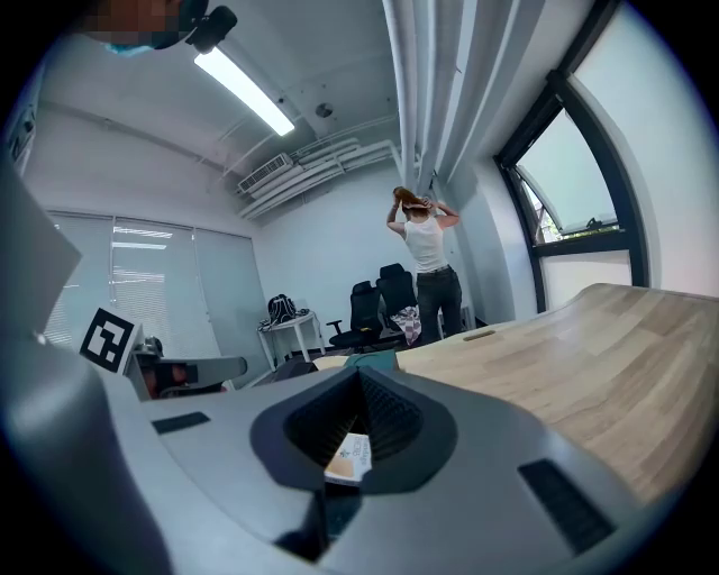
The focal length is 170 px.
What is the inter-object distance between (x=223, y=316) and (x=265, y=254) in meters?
1.372

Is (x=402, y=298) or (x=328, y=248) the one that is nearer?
(x=402, y=298)

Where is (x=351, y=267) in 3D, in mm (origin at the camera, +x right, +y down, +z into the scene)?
(-137, -243, 2581)

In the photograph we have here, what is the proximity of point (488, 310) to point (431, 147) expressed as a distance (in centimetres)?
182.0

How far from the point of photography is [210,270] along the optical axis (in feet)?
6.390

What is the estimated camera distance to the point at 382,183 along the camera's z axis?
2415 mm

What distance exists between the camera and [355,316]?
231.7 centimetres

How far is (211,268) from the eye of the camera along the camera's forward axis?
1.969 m

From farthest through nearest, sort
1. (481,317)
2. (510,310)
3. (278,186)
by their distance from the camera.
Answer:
(278,186) > (481,317) > (510,310)

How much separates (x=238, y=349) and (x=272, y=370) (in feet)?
2.290

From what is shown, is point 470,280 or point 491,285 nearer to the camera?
point 491,285

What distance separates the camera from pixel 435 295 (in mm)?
1219

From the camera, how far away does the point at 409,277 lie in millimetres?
2339

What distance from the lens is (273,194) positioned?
2.335 m

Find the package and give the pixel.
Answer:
(351, 456)

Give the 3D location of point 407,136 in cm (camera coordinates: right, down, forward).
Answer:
(36.0, -112.6, 103.0)

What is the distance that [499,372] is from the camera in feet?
0.997

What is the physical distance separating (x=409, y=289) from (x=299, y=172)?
2342 millimetres
